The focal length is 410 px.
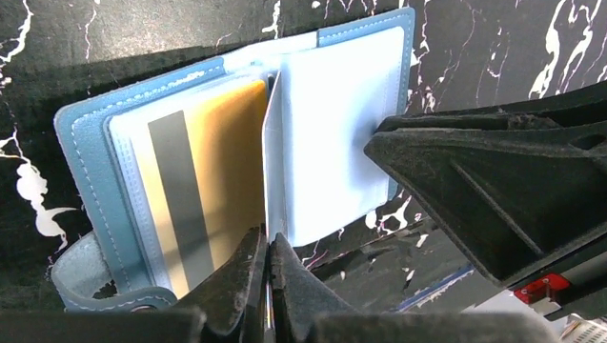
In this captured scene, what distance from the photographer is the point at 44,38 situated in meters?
0.113

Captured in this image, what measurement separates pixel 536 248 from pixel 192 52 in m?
0.143

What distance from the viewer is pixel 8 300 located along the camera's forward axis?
0.443 ft

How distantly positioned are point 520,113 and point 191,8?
0.131 metres

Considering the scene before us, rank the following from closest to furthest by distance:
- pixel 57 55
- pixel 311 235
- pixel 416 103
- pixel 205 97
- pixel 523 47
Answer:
pixel 57 55 < pixel 205 97 < pixel 311 235 < pixel 416 103 < pixel 523 47

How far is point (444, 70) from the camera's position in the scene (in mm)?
228

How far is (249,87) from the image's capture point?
150mm

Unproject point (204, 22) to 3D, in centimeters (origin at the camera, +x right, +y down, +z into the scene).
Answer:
(-3.4, -5.0, 13.9)

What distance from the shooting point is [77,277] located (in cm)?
13.2

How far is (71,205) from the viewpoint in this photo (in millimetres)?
136

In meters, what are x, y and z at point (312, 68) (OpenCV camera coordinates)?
(0.003, -0.040, 0.164)

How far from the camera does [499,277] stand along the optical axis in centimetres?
16.9

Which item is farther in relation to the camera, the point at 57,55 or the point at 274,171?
the point at 274,171

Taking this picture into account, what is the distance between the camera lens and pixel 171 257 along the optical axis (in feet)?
0.509

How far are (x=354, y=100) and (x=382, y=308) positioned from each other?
0.184m

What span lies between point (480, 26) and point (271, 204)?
0.512 feet

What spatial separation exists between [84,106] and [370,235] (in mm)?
181

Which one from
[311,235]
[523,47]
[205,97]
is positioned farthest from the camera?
[523,47]

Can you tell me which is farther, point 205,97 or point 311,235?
point 311,235

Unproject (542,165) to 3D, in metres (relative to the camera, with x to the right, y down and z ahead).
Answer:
(0.084, -0.002, 0.151)

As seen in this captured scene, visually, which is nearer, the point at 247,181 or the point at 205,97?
the point at 205,97

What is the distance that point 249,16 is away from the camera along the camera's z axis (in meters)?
0.148

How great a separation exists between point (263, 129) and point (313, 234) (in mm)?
71
